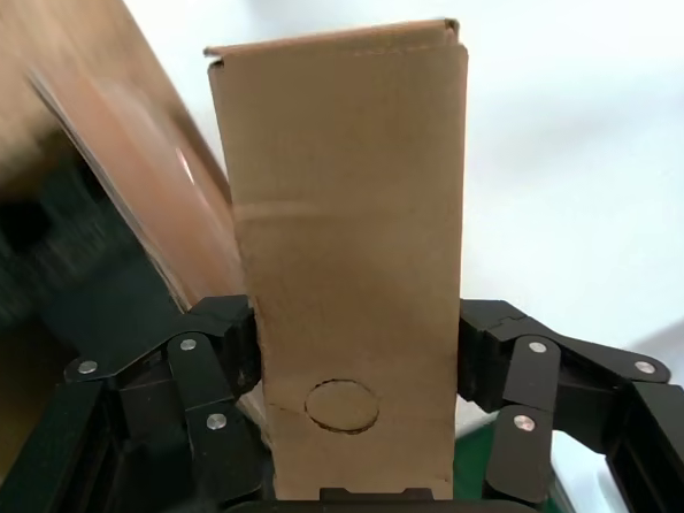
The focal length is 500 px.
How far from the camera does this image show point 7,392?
45.2 centimetres

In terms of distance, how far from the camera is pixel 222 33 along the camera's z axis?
409 mm

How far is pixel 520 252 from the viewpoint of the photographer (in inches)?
18.72

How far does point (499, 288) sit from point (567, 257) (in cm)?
6.9

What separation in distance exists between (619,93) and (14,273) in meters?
0.528

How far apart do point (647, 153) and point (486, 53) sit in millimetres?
173

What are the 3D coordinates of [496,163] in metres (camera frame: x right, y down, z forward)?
(0.134, -0.081, 0.450)

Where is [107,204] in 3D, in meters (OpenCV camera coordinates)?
(-0.186, -0.041, 0.384)

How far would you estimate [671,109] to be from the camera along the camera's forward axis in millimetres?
450

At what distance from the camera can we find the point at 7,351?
46.4 cm

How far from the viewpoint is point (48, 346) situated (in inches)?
19.80

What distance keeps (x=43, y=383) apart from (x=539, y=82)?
1.810 feet

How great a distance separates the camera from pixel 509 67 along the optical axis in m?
0.429

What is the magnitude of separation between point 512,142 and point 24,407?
0.521 meters

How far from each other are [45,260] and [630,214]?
515 millimetres

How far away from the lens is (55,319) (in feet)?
1.605

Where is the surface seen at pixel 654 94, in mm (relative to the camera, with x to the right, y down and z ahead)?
(266, -138, 445)

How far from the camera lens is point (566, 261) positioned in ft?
1.587
